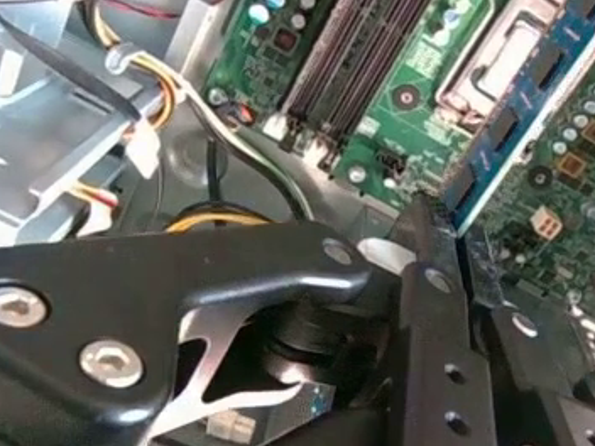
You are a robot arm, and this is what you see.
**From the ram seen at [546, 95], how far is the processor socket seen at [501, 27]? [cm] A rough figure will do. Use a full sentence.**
The distance separating the ram seen at [546, 95] and the processor socket seen at [501, 27] is roughly 14 cm.

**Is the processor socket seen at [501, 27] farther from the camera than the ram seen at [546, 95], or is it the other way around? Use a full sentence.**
Out of the processor socket seen at [501, 27] and the ram seen at [546, 95], the one further from the camera is the processor socket.

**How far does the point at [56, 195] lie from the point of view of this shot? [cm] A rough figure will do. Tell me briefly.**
The point at [56, 195] is at a depth of 21 cm.

